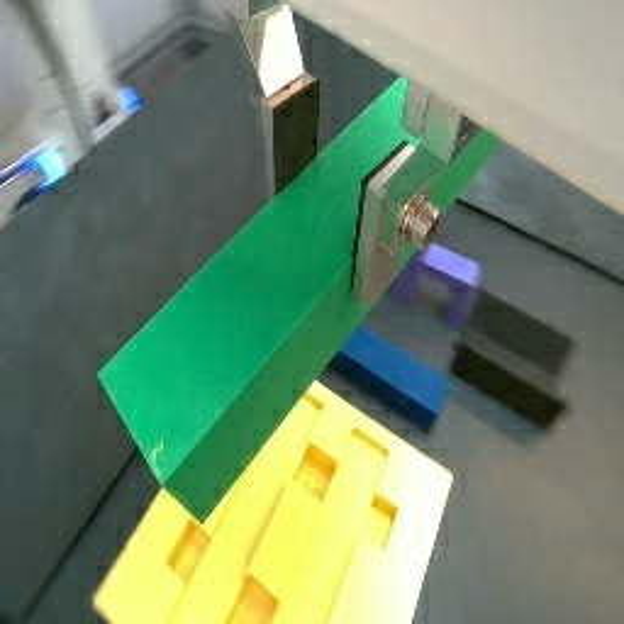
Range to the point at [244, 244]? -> ~5.8 inches
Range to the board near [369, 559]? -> ~12.8 inches
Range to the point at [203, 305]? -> ~5.3 inches
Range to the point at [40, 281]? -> ~14.4 inches
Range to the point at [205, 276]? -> ~5.5 inches
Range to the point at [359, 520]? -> ~13.7 inches
